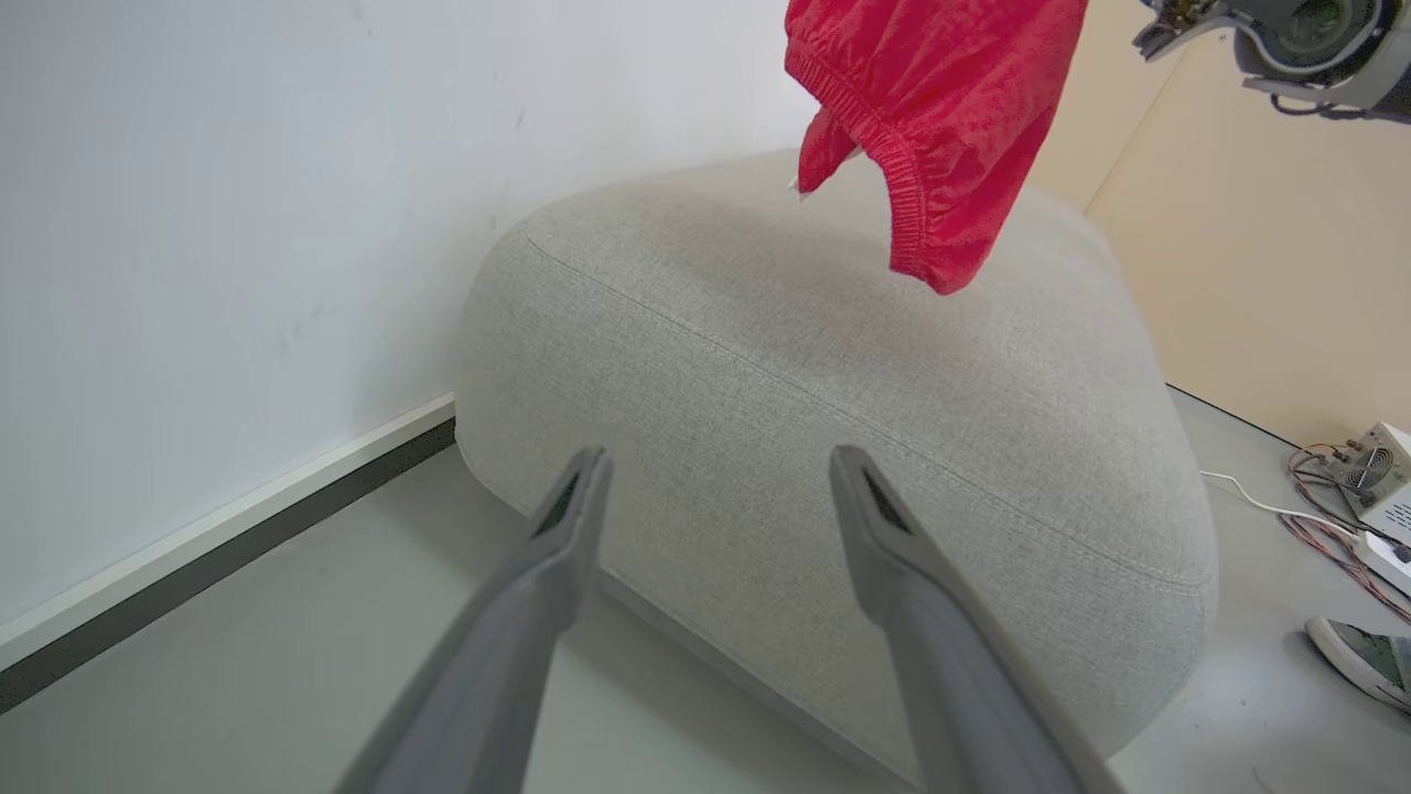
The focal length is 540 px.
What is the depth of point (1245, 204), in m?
1.124
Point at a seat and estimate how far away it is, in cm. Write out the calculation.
Location: (827, 419)
Edges: (544, 207), (1204, 648)
Span in pixels = √((1204 - 544)² + (648 - 207)²) = 794 px
True span ≈ 50.0 cm
Depth = focal length × true span / span in pixels = 540 × 50.0 / 794 = 34.0 cm
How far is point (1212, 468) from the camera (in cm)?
110.0
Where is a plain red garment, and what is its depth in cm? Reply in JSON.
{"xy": [937, 122], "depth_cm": 25.2}
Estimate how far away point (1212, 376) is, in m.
1.322
